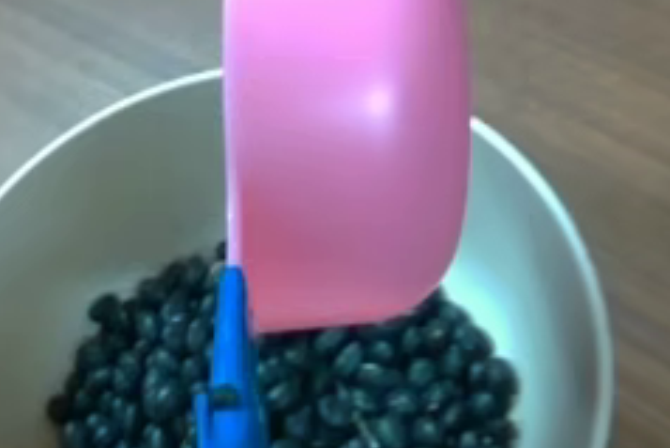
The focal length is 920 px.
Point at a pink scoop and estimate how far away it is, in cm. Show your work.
Location: (344, 7)
Endpoints: (226, 107), (468, 107)
Span in the image = 468 - 226 = 242 px
Real span ≈ 3.6 cm
Depth = focal length × real span / span in the image = 920 × 3.6 / 242 = 13.7 cm
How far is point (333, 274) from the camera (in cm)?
13.8
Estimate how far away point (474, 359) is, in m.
0.25
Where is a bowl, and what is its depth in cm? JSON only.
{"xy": [105, 209], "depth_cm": 26.9}
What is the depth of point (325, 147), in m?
0.13
